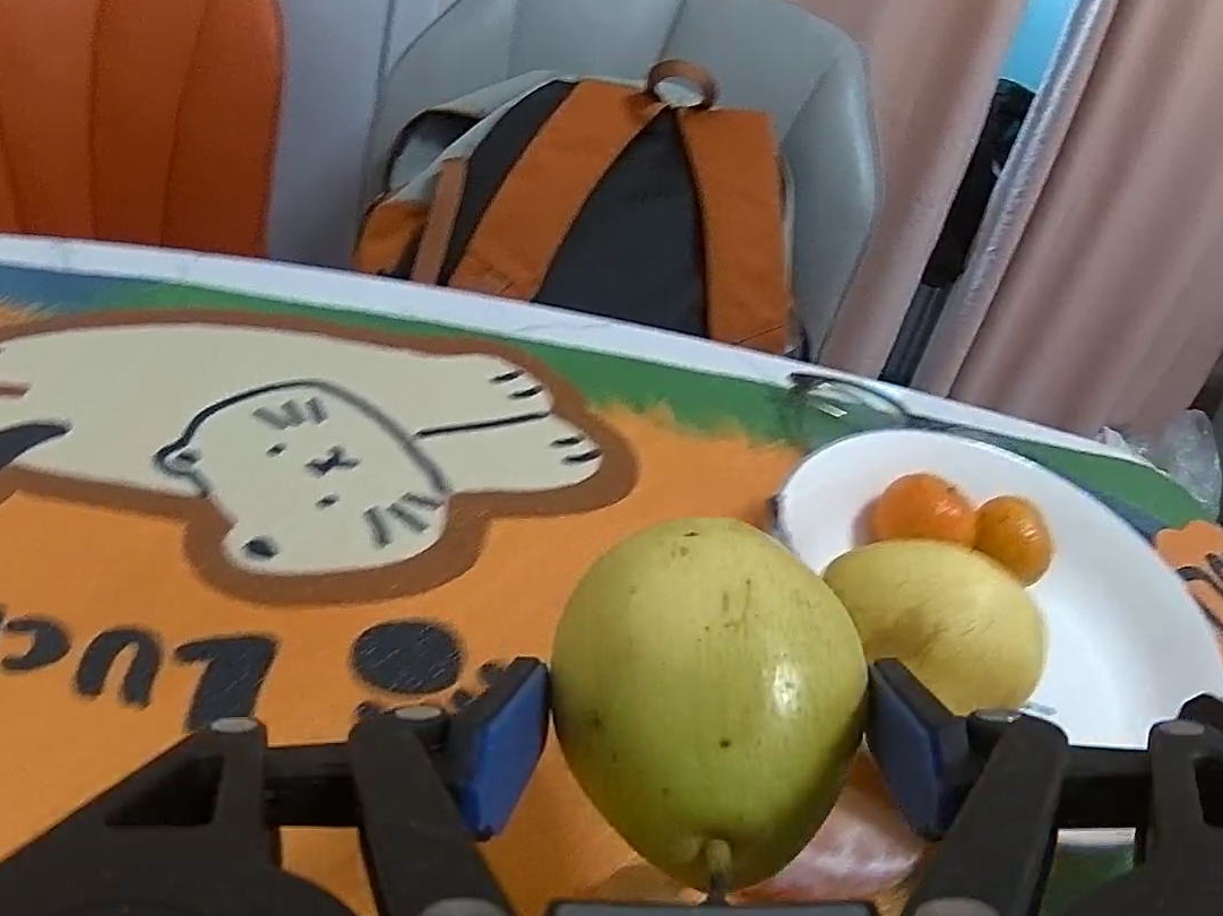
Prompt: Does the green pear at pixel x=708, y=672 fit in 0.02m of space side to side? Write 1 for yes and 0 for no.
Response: 0

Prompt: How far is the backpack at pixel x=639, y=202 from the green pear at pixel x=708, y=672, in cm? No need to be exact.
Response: About 58cm.

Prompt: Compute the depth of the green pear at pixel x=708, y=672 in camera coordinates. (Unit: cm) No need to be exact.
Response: About 12cm.

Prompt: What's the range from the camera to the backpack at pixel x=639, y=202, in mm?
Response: About 645mm.

